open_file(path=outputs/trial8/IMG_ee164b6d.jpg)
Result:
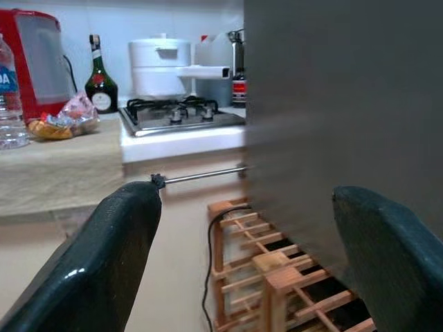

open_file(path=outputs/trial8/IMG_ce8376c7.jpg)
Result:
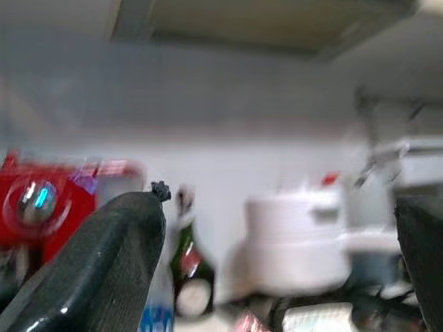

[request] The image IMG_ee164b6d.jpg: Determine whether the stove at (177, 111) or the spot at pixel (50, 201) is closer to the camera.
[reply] The spot at pixel (50, 201), it seems.
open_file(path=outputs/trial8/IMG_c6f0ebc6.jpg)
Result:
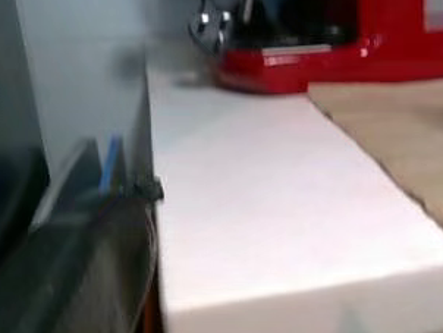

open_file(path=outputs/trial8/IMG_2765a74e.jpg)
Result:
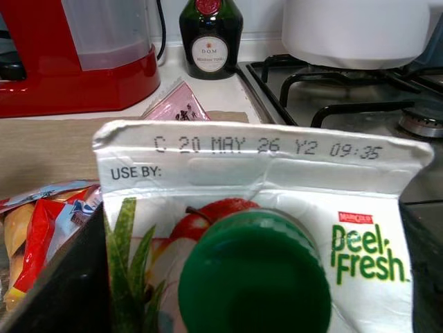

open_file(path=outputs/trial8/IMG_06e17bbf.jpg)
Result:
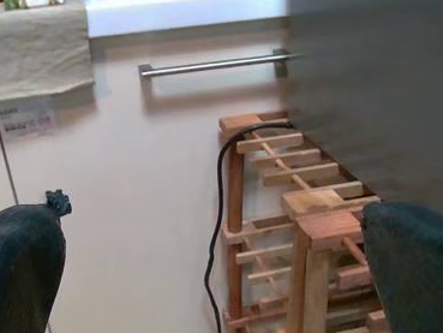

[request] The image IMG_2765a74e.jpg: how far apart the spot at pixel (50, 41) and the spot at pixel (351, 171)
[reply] Estimated: 34.3 centimeters.
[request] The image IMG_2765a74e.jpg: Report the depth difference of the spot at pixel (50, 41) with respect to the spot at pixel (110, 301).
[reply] By about 23.9 centimeters.
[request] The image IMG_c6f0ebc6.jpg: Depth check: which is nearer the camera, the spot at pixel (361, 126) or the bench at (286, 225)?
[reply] That's the bench at (286, 225).
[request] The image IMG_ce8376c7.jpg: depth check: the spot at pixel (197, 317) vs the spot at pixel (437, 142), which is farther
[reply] It's the spot at pixel (437, 142).
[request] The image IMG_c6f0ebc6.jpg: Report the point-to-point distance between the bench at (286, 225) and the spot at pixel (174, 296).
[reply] The distance is about 7.1 centimeters.
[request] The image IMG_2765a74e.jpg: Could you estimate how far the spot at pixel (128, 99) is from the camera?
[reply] 36.6 centimeters, roughly.
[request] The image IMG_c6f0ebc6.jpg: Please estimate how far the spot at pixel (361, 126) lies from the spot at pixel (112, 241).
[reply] 35.9 centimeters or so.
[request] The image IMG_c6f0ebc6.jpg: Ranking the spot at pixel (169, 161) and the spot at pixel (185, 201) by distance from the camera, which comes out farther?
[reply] The spot at pixel (169, 161) is the more distant one.
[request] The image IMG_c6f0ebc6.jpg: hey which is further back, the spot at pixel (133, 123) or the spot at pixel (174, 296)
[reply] Probably the spot at pixel (133, 123).
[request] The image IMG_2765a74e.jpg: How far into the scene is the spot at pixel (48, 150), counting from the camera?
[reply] It's about 28.0 centimeters away.
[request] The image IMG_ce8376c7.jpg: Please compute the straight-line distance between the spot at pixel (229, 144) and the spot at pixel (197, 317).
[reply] My estimate is 36.2 centimeters.
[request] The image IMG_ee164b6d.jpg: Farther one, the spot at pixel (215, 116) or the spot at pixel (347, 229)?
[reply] The spot at pixel (215, 116) is the farther one.
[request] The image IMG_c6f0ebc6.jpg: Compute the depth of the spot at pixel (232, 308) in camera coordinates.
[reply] That's 22.3 centimeters.
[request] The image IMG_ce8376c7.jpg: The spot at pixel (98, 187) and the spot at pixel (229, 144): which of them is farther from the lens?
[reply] The spot at pixel (229, 144), it's more distant.
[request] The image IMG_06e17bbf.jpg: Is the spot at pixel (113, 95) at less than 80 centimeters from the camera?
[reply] yes
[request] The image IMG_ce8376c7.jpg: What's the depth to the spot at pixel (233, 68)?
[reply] Estimated at 86.2 centimeters.
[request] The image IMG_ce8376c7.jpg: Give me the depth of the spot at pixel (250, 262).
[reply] It's about 67.0 centimeters away.
